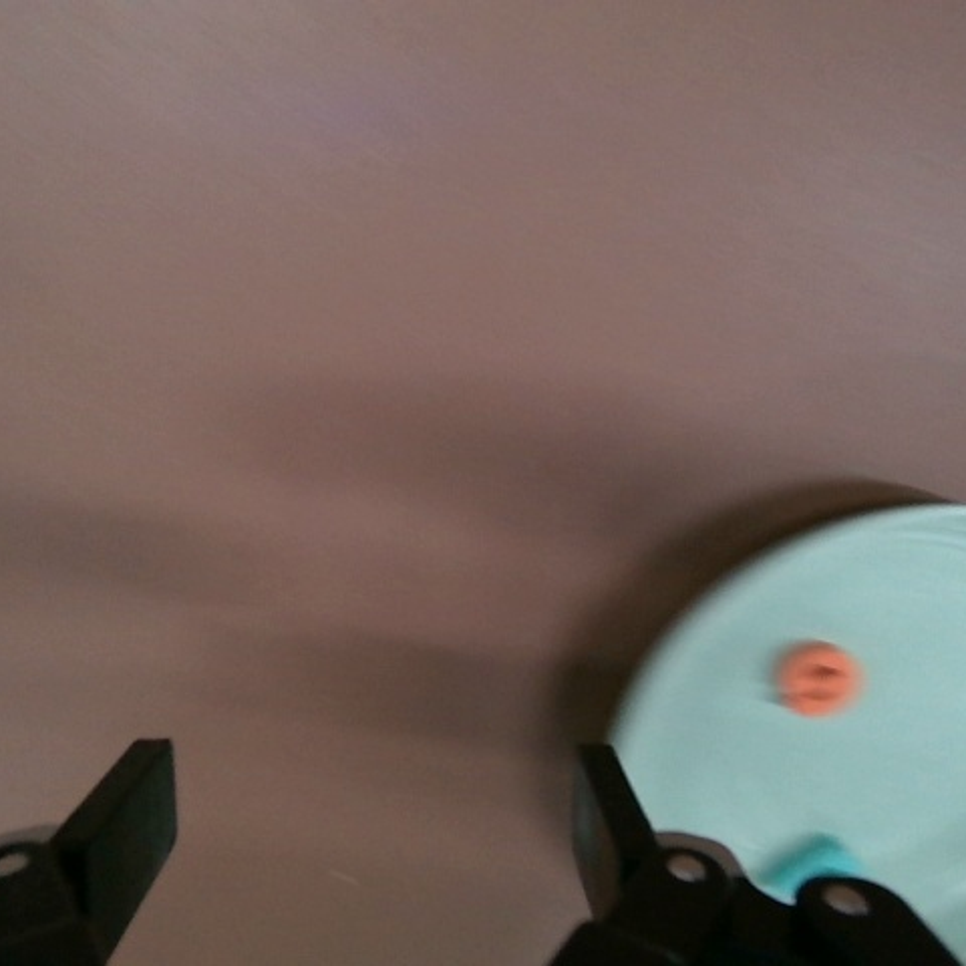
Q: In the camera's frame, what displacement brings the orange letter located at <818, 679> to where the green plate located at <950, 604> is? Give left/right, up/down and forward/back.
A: 4.4 cm right / 2.6 cm up / 0.3 cm back
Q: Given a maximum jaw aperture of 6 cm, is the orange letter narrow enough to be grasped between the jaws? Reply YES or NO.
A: YES
